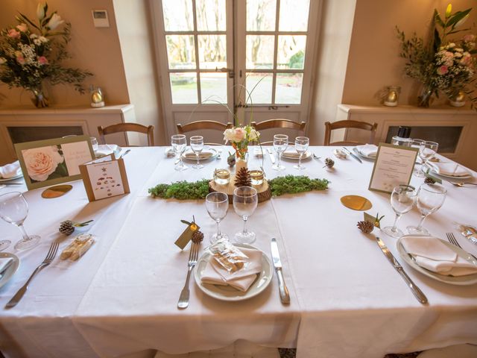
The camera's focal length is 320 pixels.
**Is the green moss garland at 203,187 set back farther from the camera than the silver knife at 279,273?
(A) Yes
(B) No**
(A) Yes

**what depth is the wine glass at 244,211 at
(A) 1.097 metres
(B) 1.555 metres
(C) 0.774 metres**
(A) 1.097 metres

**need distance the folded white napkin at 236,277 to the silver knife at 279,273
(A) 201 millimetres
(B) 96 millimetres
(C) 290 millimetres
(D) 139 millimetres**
(D) 139 millimetres

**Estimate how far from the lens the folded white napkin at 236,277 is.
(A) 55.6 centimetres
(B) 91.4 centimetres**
(B) 91.4 centimetres

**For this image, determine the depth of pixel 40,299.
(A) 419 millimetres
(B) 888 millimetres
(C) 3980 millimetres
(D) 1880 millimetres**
(B) 888 millimetres

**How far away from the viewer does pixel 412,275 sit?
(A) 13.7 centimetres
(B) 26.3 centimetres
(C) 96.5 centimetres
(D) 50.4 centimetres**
(C) 96.5 centimetres

